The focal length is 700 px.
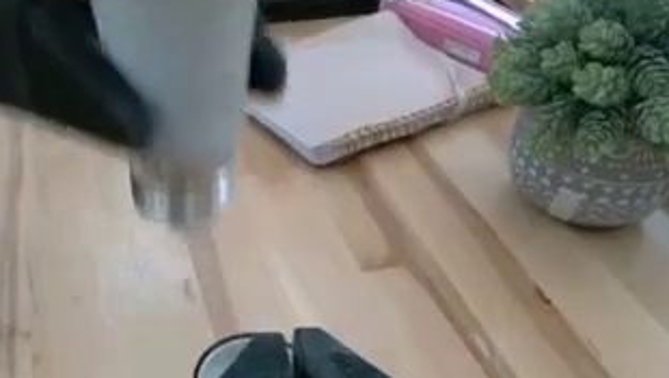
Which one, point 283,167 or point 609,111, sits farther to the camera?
point 283,167

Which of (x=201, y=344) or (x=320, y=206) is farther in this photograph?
(x=320, y=206)

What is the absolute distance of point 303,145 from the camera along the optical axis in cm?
45.5

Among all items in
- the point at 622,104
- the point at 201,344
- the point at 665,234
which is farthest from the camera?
the point at 665,234

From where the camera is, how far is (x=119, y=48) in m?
0.140

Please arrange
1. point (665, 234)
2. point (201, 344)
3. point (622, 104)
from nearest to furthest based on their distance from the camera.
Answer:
point (201, 344) < point (622, 104) < point (665, 234)

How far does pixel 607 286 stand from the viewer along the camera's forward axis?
394 mm

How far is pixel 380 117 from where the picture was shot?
1.611 feet

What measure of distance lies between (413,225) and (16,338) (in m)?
0.229

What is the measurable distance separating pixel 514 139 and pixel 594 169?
55 millimetres

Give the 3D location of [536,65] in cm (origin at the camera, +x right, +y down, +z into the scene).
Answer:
(10.2, -6.3, 39.2)

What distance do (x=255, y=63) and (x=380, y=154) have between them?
0.318 m

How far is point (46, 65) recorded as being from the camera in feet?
0.465

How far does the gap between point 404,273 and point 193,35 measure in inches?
10.52

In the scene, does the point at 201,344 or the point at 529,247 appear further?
the point at 529,247

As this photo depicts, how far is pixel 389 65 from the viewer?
1.808 ft

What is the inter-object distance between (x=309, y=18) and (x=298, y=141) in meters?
0.222

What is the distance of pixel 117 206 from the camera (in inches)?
16.11

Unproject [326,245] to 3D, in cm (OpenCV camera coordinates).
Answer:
(-0.5, 3.2, 40.0)

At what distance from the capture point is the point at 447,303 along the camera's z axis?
37.1 centimetres

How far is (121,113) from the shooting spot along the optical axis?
141mm

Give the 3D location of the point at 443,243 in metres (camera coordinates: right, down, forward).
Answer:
(0.060, 0.031, 0.411)

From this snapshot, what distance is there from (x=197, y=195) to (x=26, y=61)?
0.047m
